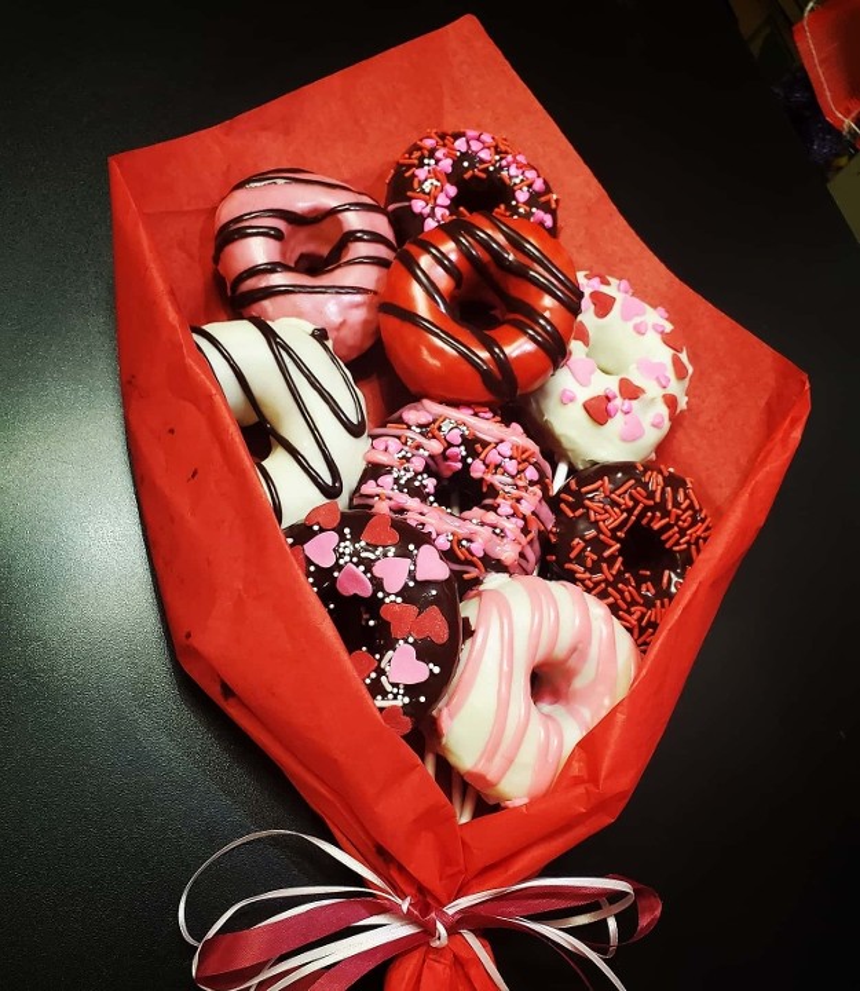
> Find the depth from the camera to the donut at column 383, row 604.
44.3 cm
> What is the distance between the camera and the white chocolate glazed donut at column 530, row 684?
48.0 cm
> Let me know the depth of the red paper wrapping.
42.2 cm
